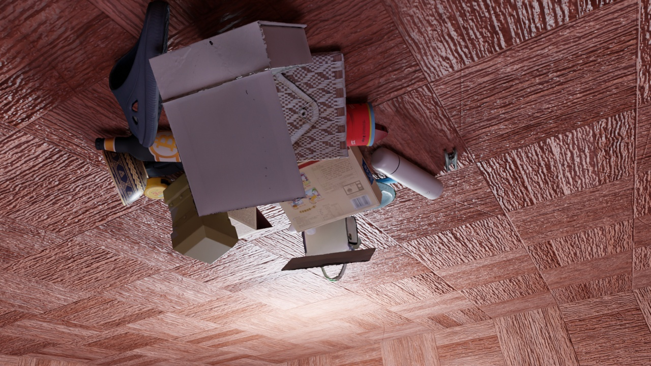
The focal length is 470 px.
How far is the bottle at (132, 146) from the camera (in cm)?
87.1
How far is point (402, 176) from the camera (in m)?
1.03
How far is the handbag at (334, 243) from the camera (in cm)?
124.3
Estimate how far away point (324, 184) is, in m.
0.96
